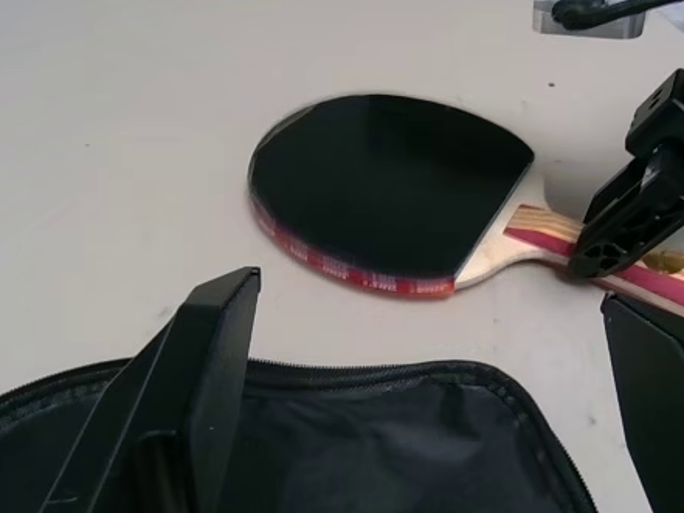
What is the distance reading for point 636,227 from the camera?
0.880 ft

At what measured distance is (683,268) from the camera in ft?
0.940

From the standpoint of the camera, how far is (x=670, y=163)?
248mm

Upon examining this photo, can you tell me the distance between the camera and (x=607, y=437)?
0.250 metres

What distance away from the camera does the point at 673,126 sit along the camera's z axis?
0.248m
